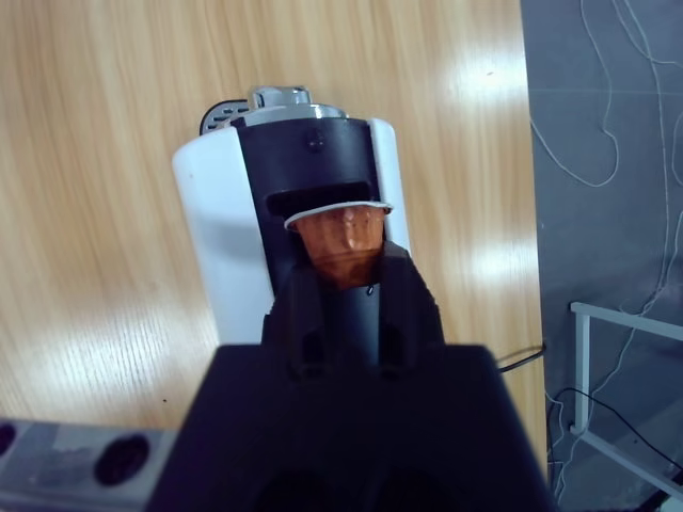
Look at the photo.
[request] depth from camera for the orange capsule at (x=340, y=243)
(in inches) Round it.
[reply] 4 inches.
[request] How far apart, point to point, are the spot at (x=314, y=62) and the orange capsule at (x=340, y=243)? (in inches) Round it.
[reply] 12 inches.
[request] What depth would a depth sensor at the camera report for the spot at (x=571, y=173)? (in inches) Round it.
[reply] 59 inches.
[request] Report the depth value at the spot at (x=431, y=108). (in inches) Round it.
[reply] 15 inches.
